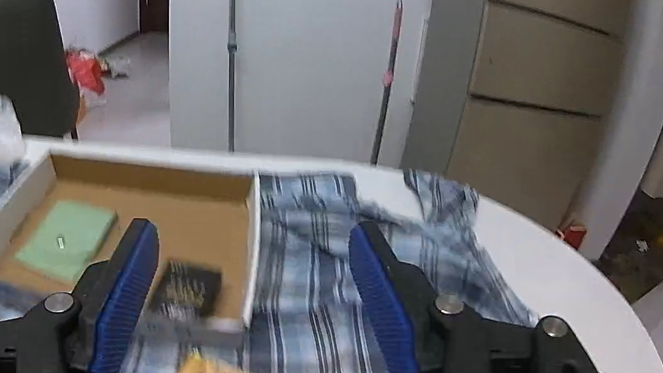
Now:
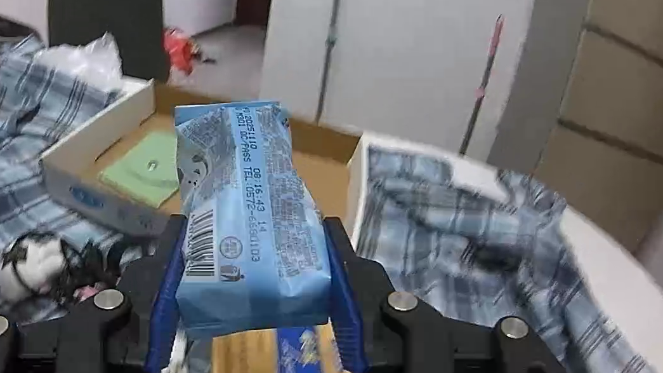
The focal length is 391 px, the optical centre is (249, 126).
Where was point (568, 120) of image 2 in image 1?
[480, 93]
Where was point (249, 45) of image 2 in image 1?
[157, 54]
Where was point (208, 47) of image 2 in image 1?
[117, 63]
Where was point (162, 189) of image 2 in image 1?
[73, 266]
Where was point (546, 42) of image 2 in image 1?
[450, 17]
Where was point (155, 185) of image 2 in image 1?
[66, 262]
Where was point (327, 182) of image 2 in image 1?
[226, 229]
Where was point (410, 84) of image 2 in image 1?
[317, 76]
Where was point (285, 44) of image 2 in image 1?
[187, 55]
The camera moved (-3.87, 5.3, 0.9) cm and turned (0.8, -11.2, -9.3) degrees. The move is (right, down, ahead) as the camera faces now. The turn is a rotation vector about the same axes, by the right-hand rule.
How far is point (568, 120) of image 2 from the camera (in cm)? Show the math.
Same point in image 1: (480, 93)
Lens distortion: too large to triangulate
Depth ≈ 73.4 cm
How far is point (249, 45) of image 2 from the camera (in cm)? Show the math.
Same point in image 1: (157, 54)
Lens distortion: small
With the camera's turn undone = (157, 54) rotated by (-0.8, 11.2, 9.3) degrees = (247, 54)
Disparity in y = 54 - 45 = 9 px, too small to triangulate
Depth ≈ 368.1 cm
